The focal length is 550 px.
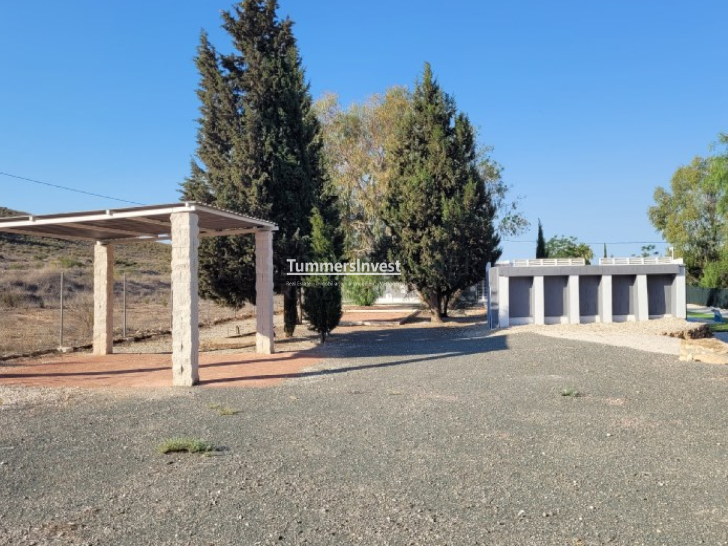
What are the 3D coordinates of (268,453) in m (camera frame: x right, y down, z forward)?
(-1.02, 1.94, 5.88)

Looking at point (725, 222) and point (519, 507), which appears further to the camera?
point (725, 222)

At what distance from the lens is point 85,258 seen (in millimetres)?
41646

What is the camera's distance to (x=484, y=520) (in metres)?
4.13

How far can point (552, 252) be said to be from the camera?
60447mm

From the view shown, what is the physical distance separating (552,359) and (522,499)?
925 cm

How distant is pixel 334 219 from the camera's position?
20.9m

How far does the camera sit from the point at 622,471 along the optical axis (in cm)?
531

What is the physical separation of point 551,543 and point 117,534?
302cm

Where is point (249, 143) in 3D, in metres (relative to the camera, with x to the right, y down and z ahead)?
(-4.00, -4.51, 19.10)

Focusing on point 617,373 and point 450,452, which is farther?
point 617,373

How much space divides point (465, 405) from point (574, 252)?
49.7m

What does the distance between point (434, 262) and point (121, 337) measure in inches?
521

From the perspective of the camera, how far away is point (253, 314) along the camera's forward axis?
32096 millimetres

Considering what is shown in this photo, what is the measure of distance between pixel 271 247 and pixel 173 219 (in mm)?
4530

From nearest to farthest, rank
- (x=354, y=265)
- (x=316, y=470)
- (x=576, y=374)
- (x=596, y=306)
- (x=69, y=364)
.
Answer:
(x=316, y=470)
(x=576, y=374)
(x=69, y=364)
(x=596, y=306)
(x=354, y=265)

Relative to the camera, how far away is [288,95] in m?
19.7

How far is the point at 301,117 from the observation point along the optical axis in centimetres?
2012

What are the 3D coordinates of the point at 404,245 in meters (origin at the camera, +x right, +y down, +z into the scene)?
(1.86, -1.29, 25.48)

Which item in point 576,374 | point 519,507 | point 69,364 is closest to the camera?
point 519,507

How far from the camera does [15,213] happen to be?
164 ft

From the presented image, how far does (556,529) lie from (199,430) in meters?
4.49

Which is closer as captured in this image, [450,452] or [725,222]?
[450,452]
